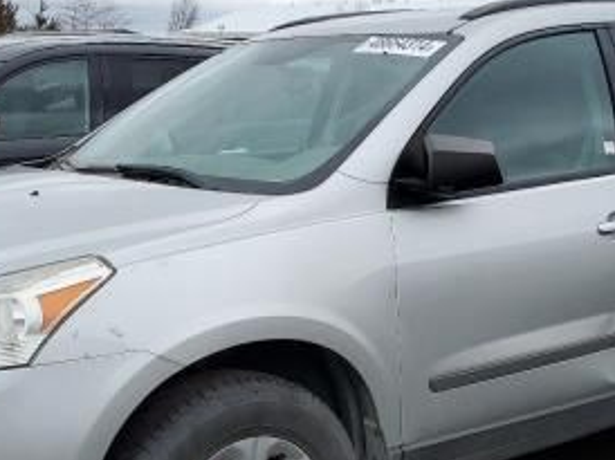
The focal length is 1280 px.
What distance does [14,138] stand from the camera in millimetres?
7291

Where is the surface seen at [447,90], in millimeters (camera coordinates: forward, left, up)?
(3913, -424, 418)

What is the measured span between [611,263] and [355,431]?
1.08 meters

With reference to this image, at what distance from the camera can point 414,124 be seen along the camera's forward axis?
379 cm

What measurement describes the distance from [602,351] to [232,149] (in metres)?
1.36

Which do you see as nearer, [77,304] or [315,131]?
[77,304]

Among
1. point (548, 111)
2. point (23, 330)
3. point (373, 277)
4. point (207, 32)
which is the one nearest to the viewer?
point (23, 330)

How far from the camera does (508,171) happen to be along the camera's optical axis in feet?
13.2

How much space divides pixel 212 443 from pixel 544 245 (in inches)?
52.2

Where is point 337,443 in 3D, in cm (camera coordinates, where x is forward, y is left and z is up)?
(342, -8, -57)

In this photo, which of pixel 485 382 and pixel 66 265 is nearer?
pixel 66 265

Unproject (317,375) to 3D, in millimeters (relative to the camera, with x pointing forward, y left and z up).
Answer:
(3621, -29, -414)

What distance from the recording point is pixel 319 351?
3.51 m

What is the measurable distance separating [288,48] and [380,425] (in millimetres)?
1593

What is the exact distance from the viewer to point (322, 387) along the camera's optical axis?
363 centimetres

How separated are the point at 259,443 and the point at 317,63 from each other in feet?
5.12

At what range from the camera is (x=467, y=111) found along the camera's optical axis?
156 inches

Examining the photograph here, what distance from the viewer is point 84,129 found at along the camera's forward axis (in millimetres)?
7542

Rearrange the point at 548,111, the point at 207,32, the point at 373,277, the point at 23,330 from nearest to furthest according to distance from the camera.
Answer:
1. the point at 23,330
2. the point at 373,277
3. the point at 548,111
4. the point at 207,32

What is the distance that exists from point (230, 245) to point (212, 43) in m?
4.88

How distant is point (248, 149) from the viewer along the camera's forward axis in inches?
158

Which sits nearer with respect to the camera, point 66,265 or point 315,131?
point 66,265

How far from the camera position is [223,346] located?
3.21 meters
